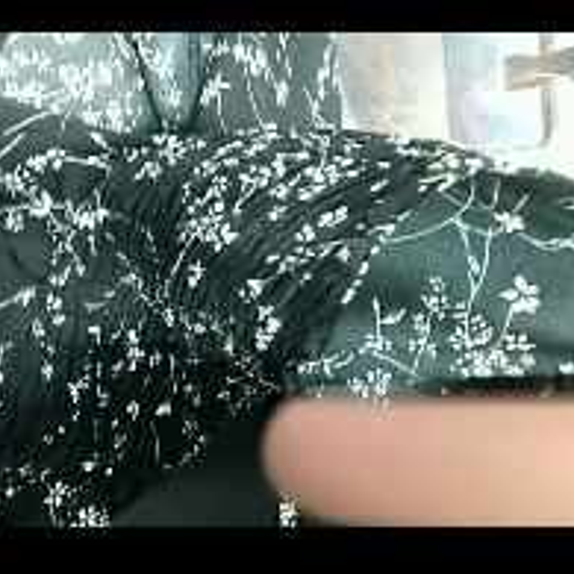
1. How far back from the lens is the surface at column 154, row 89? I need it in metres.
roughly 0.261 metres
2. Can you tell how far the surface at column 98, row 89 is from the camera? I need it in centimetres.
roughly 24.7 centimetres
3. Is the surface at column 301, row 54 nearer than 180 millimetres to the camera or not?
no
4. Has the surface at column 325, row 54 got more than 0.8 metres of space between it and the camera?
no
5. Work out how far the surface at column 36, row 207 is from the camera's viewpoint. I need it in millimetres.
roughly 184 millimetres
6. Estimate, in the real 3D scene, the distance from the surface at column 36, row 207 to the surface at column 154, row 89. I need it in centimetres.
roughly 9.5 centimetres
